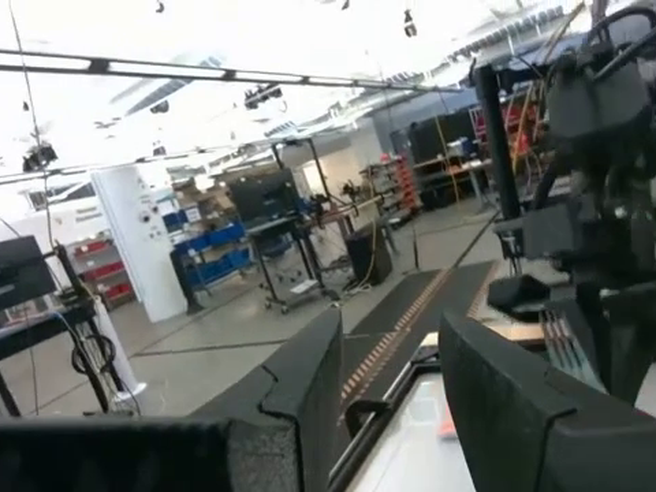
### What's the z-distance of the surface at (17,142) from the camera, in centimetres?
474.4 centimetres

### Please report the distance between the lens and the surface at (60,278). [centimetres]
305.2 centimetres

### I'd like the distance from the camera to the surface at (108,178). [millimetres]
5051 millimetres

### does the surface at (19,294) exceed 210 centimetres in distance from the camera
yes

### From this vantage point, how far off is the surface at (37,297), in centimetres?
285.8 centimetres

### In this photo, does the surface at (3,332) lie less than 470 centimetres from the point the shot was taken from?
yes

